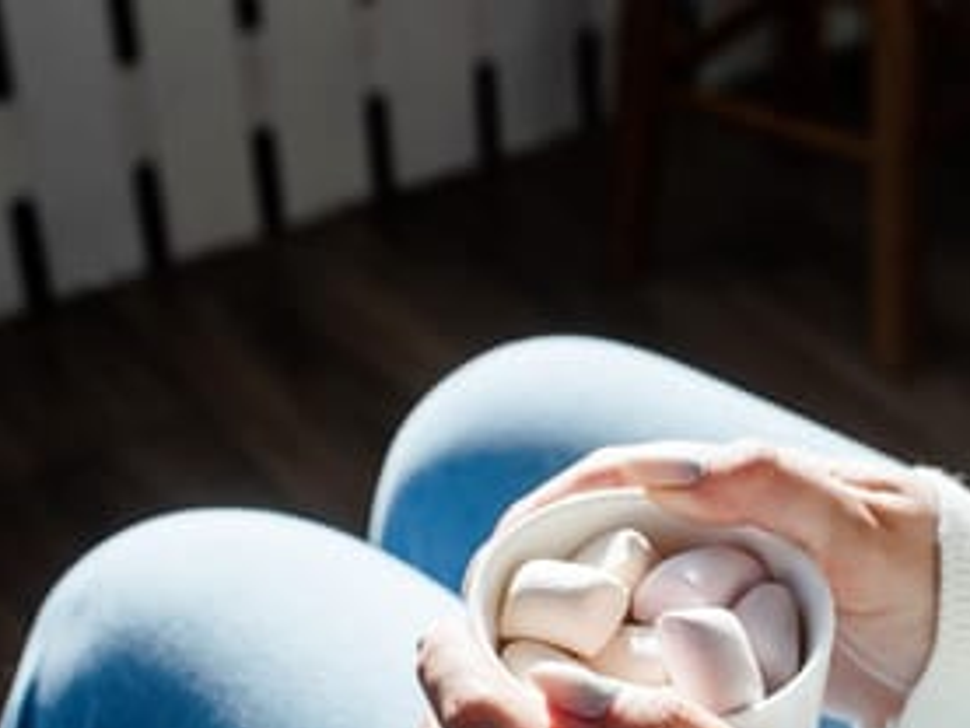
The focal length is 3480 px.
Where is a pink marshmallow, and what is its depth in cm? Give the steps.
Pixel: (695, 582)
Opposite edges: (632, 600), (761, 565)
Size in the image = √((761 - 632)² + (600 - 565)²) = 134 px
True size ≈ 3.5 cm
Depth = focal length × true size / size in the image = 3480 × 3.5 / 134 = 90.9 cm
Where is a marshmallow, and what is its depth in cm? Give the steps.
Pixel: (562, 607)
Opposite edges: (506, 603), (625, 607)
Size in the image = √((625 - 506)² + (607 - 603)²) = 119 px
True size ≈ 3.1 cm
Depth = focal length × true size / size in the image = 3480 × 3.1 / 119 = 90.7 cm
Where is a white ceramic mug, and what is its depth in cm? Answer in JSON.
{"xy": [562, 540], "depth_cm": 92.9}
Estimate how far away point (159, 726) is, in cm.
104.8
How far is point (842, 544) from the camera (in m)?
0.980
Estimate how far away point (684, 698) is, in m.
0.883
